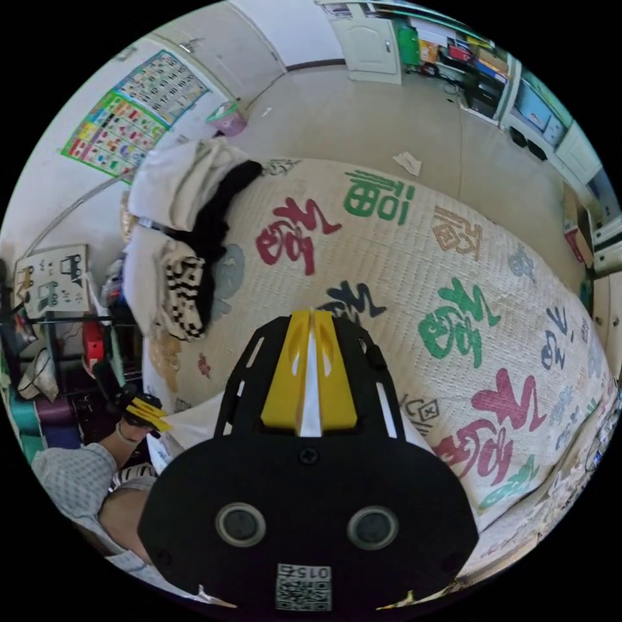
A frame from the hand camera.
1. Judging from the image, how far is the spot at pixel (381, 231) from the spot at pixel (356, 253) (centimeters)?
4.4
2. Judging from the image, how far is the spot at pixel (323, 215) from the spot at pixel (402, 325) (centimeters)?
17.5
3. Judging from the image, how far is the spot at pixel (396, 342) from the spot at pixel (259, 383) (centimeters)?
17.7
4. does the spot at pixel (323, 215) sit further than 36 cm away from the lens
no
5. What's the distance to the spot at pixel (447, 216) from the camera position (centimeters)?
18.2
